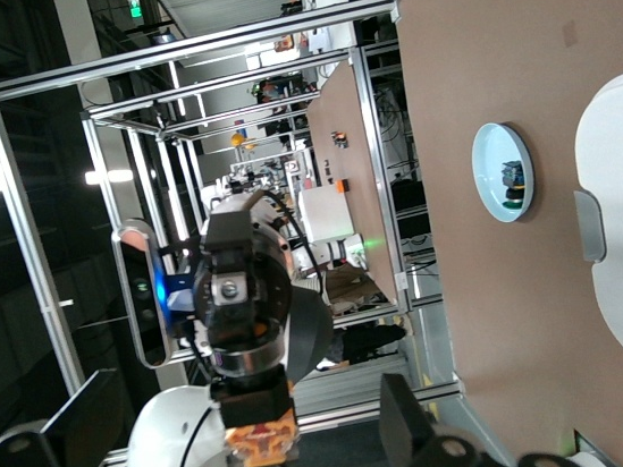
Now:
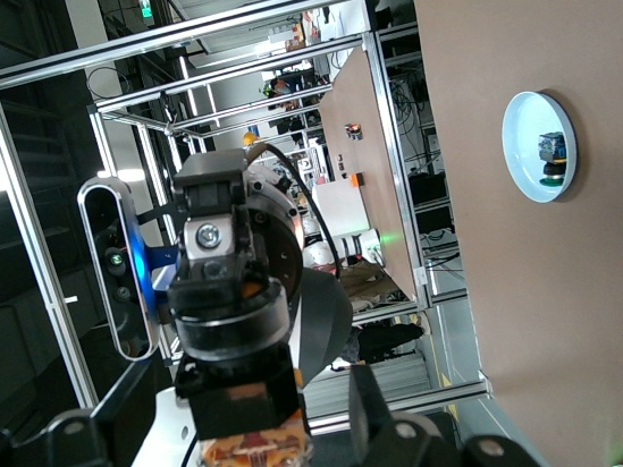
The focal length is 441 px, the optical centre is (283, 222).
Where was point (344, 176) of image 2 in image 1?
[330, 181]
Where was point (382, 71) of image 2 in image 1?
[368, 85]
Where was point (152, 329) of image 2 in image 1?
[169, 342]
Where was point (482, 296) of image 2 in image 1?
[456, 303]
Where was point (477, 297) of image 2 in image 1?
[451, 304]
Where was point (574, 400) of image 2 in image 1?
[533, 400]
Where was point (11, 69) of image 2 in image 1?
[11, 82]
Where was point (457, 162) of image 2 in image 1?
[434, 178]
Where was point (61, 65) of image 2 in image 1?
[58, 79]
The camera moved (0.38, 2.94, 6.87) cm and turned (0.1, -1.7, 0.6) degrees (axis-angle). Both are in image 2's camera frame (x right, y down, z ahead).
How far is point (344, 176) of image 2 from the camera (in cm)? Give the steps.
Match in image 1: (330, 181)
Lens distortion: small
With the camera's turn undone = (330, 181) rotated by (-0.1, 1.7, -0.6) degrees = (343, 181)
Parallax in y = 181 - 176 = 5 px, too small to triangulate
Depth by eye ≈ 331.0 cm
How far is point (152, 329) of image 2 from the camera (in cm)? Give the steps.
Match in image 1: (169, 342)
Lens distortion: small
With the camera's turn undone = (169, 342) rotated by (-0.1, 1.7, -0.6) degrees = (184, 343)
Parallax in x = 184 - 152 = 32 px
Pixels from centre = 184 - 283 = -99 px
Depth = (focal length * move right - pixels from centre * move ahead) / parallax = (441 * 0.38 - (-99) * 6.87) / 32 = (167.58 - (-680.13)) / 32 = 847.71 / 32 = 26.5 cm
